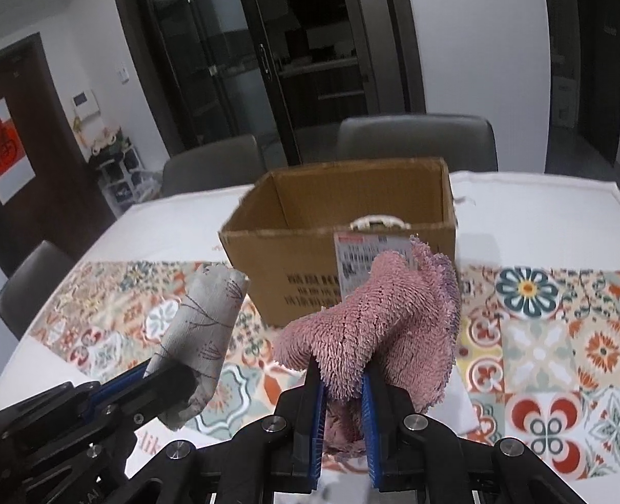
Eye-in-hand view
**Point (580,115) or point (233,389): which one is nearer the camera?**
Point (233,389)

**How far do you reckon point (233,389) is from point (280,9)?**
3.94 m

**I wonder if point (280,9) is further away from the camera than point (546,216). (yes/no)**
Yes

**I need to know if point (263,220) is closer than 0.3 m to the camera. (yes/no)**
No

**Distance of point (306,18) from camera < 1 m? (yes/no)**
No

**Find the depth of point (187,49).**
1.48 m

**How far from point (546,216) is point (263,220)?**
0.46 m

